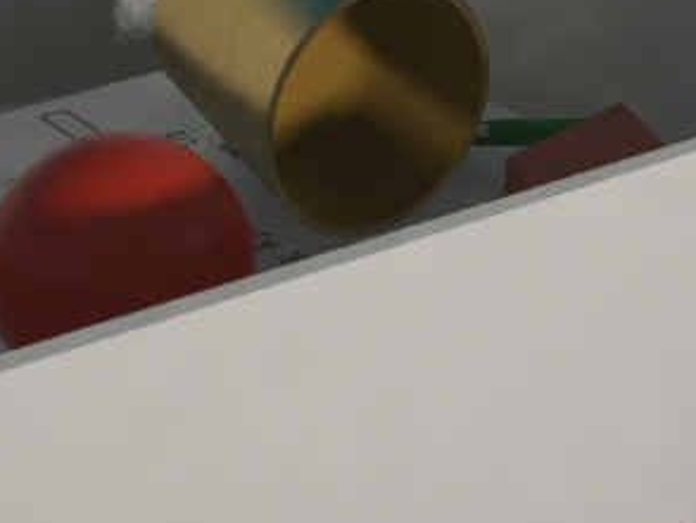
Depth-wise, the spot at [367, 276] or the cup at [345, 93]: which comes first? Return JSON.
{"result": "spot at [367, 276]"}
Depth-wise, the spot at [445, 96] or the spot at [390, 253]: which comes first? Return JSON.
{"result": "spot at [390, 253]"}
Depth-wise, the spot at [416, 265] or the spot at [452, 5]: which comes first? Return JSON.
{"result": "spot at [416, 265]"}
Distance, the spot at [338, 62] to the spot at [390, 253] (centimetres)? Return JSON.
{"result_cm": 22.3}
